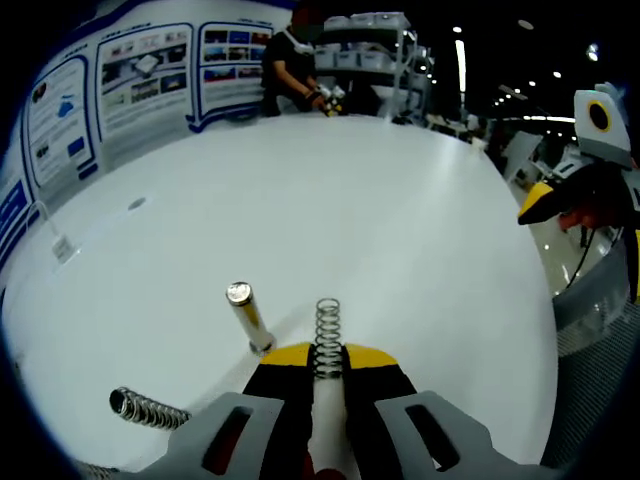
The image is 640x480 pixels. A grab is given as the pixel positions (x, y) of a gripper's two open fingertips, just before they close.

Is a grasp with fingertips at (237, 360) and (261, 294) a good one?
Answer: Yes

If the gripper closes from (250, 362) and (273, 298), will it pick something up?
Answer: Yes

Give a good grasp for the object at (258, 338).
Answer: [[224, 337], [282, 313]]

